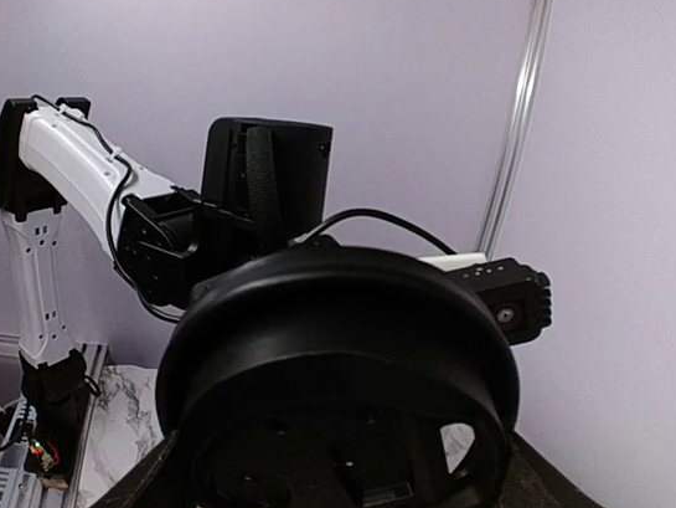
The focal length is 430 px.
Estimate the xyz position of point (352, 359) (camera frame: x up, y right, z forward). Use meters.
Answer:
(-0.018, 0.003, 0.071)

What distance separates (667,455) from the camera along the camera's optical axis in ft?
1.421

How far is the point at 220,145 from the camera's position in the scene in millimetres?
232

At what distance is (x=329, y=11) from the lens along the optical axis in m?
0.621

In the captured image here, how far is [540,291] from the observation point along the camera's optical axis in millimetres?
168

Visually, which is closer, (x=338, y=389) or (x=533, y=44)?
(x=338, y=389)

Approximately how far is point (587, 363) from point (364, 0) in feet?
2.319

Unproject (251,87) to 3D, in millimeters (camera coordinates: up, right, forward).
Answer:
(262, -138, 634)

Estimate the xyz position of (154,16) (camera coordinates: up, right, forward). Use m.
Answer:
(0.359, -0.281, 0.543)

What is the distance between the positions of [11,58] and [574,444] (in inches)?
43.85

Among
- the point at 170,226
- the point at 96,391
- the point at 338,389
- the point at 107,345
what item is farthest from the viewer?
the point at 107,345

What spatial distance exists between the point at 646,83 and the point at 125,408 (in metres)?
0.967

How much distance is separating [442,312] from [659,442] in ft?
2.071

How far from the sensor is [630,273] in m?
0.550

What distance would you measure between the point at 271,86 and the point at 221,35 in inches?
4.56

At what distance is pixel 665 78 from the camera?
1.576 feet

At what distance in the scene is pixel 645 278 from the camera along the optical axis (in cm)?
52.2

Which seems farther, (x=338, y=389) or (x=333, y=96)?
(x=333, y=96)

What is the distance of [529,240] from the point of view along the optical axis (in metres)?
0.775

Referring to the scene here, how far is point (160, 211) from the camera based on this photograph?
271 mm

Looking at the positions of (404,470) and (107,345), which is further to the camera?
(107,345)

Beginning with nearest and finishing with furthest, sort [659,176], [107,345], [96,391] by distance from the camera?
[659,176]
[96,391]
[107,345]

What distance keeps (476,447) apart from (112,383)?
70.9 cm
